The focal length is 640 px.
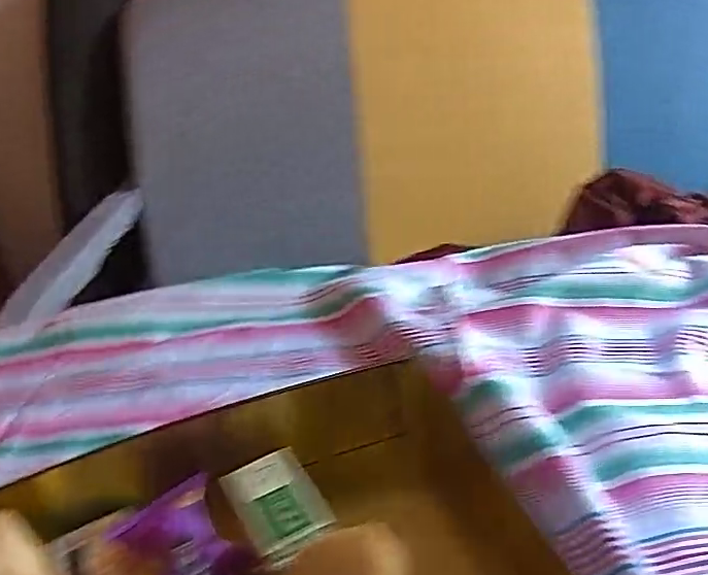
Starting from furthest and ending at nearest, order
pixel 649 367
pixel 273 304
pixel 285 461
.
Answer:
pixel 273 304
pixel 649 367
pixel 285 461

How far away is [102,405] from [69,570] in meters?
0.172

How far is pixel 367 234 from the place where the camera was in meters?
1.000

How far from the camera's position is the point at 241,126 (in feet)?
3.193

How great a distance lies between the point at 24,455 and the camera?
15.33 inches

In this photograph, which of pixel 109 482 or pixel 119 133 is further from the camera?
pixel 119 133

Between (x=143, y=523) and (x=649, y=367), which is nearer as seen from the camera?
(x=143, y=523)

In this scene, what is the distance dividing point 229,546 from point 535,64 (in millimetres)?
871

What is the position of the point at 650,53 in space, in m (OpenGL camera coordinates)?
(0.457, 0.407, -0.904)

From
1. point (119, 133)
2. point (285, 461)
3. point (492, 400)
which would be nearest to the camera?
point (285, 461)

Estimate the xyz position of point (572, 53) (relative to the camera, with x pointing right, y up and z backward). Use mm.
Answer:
(325, 385, -912)

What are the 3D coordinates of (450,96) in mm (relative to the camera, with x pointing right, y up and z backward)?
(139, 299, -939)

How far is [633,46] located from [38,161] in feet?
3.844

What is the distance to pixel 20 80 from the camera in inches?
46.46

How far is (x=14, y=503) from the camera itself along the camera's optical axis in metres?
0.288

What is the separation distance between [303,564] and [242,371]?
0.228 m

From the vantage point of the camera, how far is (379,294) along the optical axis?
1.524 ft

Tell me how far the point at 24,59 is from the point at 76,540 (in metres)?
1.221

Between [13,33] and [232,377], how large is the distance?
1.147 m

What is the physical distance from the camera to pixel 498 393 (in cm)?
34.0

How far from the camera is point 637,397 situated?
13.84 inches

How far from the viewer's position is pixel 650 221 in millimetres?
679

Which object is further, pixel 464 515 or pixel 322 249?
pixel 322 249
